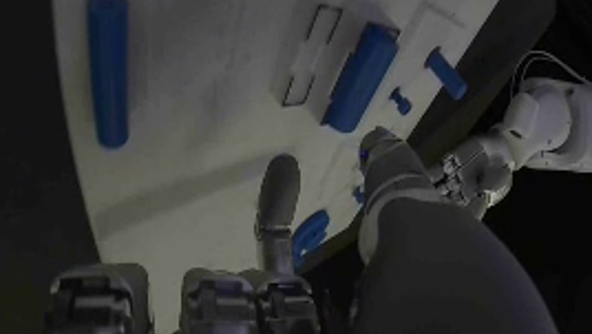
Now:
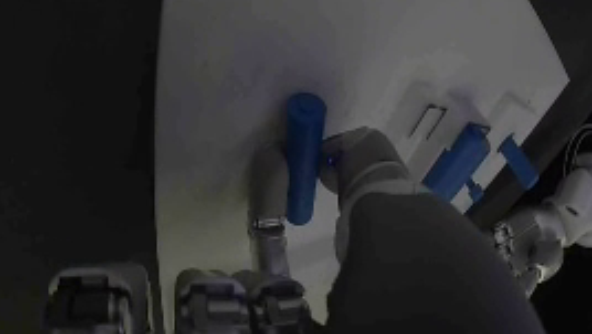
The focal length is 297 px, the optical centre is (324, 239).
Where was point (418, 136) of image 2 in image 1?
[317, 40]
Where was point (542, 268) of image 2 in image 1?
[491, 193]
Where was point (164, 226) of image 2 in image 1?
[74, 153]
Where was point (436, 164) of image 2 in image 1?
[343, 71]
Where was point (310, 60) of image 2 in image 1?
out of view
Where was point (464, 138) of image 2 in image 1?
[369, 39]
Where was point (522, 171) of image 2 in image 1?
[449, 83]
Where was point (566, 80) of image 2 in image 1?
out of view
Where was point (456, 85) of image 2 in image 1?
out of view
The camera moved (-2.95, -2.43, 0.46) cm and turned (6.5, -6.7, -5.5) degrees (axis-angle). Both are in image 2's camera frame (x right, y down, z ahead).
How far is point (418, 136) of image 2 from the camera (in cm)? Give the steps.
Match in image 1: (317, 40)
Lens distortion: too large to triangulate
Estimated depth ≈ 15.1 cm
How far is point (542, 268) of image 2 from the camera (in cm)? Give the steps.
Match in image 1: (491, 193)
Lens distortion: too large to triangulate
Estimated depth ≈ 34.4 cm
